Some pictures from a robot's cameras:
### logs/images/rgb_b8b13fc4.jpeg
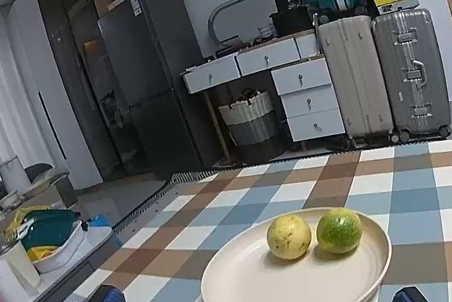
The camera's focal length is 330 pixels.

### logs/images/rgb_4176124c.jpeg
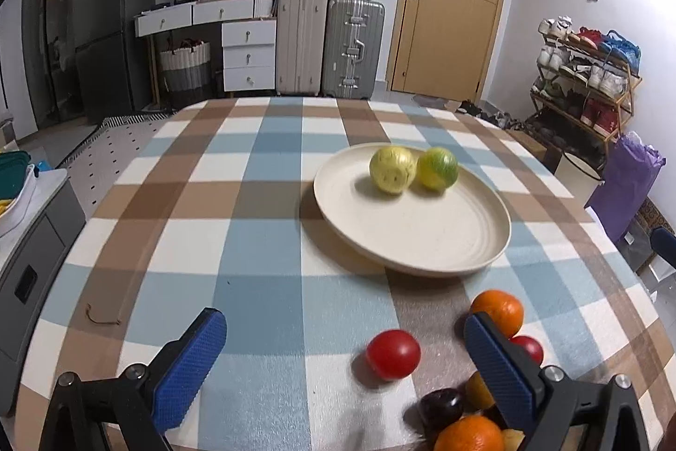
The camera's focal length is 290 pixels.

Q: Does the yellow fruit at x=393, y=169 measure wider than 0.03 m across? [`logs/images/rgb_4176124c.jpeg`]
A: Yes.
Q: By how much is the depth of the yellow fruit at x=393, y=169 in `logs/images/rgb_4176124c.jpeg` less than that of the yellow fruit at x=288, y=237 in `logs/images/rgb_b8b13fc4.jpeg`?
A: 0.05 m.
